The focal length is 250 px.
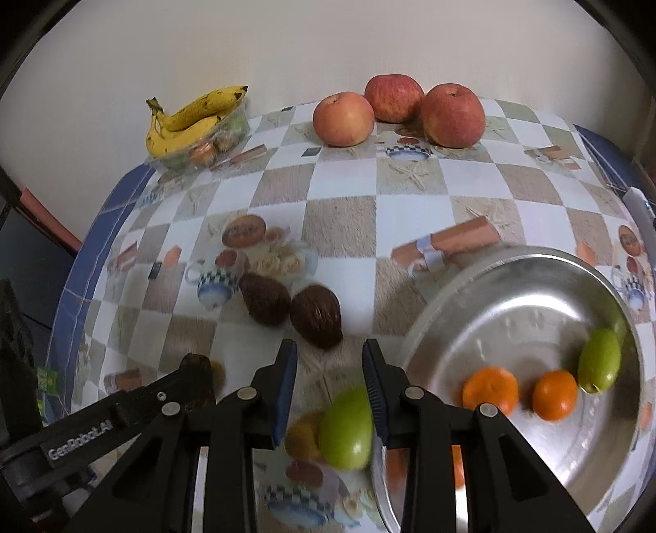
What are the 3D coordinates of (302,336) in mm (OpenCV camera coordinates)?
(-18, 40, 178)

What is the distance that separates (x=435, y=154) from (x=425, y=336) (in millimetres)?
197

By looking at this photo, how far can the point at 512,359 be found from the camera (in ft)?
0.431

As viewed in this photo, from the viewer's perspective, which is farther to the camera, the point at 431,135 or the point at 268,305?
the point at 431,135

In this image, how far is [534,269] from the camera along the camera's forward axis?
0.429 feet

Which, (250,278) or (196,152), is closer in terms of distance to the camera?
(250,278)

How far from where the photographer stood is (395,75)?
0.738 ft

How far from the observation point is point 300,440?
12.7cm

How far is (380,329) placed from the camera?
16.7 centimetres

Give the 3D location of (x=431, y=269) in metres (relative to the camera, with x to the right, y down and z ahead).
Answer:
(0.076, -0.009, 0.173)

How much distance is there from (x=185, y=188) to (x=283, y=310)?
0.919 feet

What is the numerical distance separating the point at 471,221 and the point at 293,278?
15.2cm

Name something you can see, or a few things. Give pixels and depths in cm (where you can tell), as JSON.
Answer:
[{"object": "silver bowl", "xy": [451, 304], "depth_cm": 13.5}, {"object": "green fruit", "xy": [599, 361]}, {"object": "small yellow fruit", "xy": [304, 435], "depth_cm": 12.8}]

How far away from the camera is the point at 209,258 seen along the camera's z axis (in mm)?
235

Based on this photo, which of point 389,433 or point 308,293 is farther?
point 308,293

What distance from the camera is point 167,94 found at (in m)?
0.304

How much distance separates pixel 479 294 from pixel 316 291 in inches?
4.19

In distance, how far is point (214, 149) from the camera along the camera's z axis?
30.9 cm
